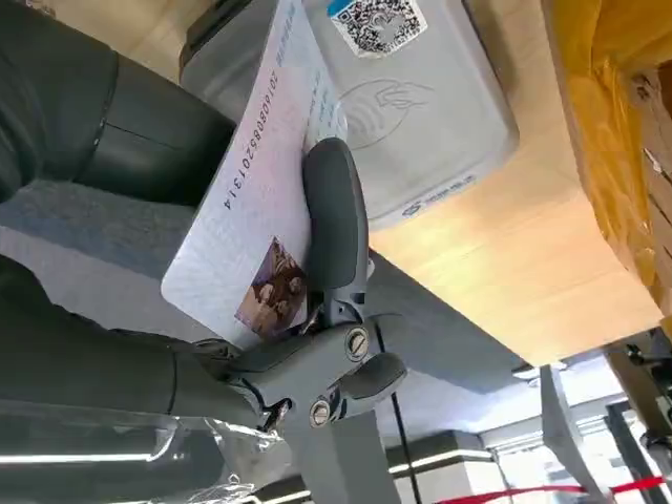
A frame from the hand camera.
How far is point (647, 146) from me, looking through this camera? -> About 139mm
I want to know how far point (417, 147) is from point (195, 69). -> About 85mm
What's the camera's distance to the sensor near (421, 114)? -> About 164mm
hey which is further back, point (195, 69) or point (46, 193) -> Point (46, 193)
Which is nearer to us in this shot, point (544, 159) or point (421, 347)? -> Point (544, 159)
